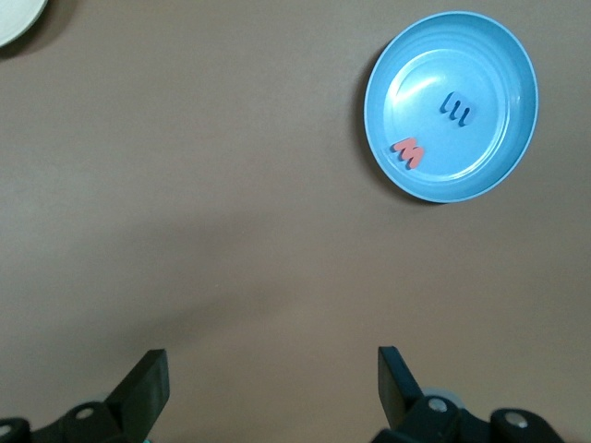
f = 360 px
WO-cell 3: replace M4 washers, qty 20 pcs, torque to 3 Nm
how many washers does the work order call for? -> 20 pcs
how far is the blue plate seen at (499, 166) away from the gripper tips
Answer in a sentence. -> It measures 365 millimetres.
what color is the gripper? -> black
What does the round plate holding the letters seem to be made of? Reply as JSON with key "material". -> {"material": "plastic"}
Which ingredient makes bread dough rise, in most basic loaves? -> Yeast
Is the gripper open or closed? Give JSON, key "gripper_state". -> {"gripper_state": "open"}
